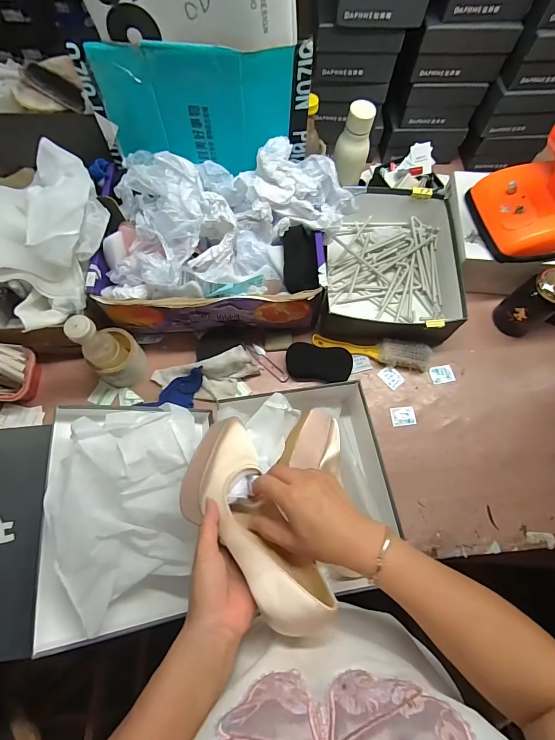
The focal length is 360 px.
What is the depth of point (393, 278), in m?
0.709
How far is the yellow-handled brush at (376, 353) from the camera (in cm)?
71.1
